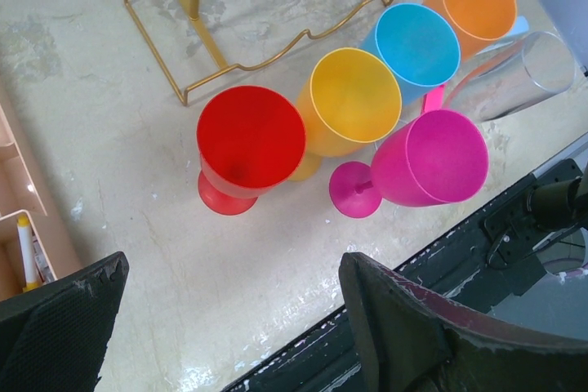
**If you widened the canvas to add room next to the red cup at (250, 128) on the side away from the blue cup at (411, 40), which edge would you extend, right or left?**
left

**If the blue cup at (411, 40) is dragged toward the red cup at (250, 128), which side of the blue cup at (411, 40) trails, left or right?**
right

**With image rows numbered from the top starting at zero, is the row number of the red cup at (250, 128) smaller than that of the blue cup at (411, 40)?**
no

